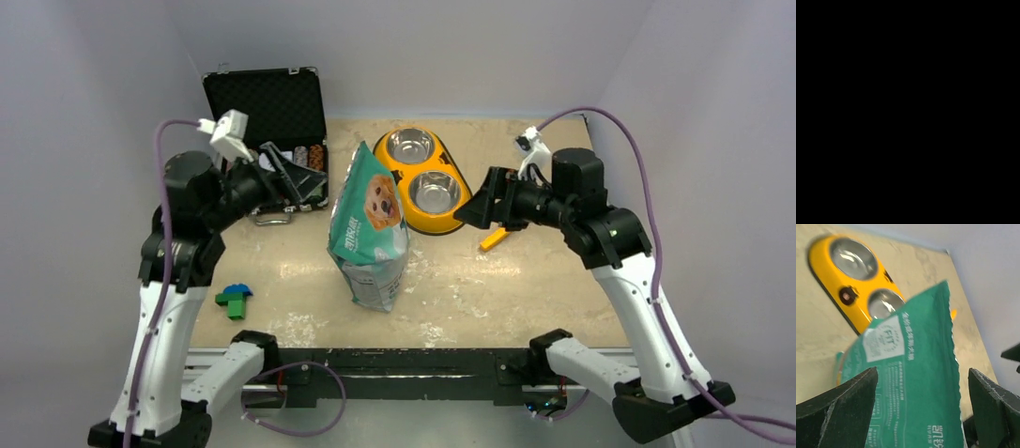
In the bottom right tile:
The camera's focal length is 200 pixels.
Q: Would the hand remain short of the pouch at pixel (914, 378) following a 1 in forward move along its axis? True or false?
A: True.
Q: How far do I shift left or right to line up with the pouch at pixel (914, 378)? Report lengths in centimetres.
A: Left 1.4 cm.
